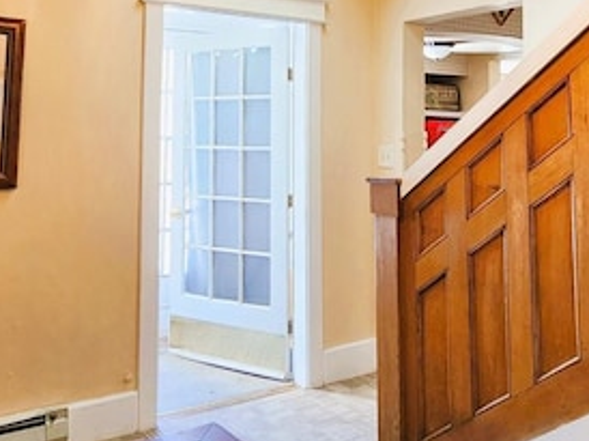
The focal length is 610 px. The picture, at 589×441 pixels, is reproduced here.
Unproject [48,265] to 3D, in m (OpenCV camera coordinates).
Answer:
(-1.12, 0.19, 2.72)

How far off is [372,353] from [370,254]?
1.99 ft

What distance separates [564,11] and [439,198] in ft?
4.14

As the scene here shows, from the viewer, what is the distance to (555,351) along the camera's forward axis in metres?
2.03

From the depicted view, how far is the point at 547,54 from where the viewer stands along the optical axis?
193cm

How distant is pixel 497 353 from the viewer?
7.15ft

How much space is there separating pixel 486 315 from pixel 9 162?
198 centimetres

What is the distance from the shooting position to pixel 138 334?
301 cm

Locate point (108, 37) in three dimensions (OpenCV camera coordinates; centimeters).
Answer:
(-89, -87, 275)

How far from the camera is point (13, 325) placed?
2662mm

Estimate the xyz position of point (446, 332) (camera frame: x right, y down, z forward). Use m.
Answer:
(0.52, 0.38, 2.34)

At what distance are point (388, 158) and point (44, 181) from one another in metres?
2.00

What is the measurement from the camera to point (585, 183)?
190cm

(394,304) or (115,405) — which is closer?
(394,304)

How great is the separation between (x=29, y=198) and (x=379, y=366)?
1.63 meters

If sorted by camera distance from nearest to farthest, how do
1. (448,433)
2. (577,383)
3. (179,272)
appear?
(577,383), (448,433), (179,272)

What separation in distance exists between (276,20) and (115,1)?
3.18 ft

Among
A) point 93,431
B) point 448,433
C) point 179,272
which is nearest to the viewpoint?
point 448,433

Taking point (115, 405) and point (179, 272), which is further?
point (179, 272)

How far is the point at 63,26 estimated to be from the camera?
2.63m

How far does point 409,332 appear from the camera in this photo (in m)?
2.45

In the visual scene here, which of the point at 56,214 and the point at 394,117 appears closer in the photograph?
the point at 56,214

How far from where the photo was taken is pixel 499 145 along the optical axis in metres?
2.08
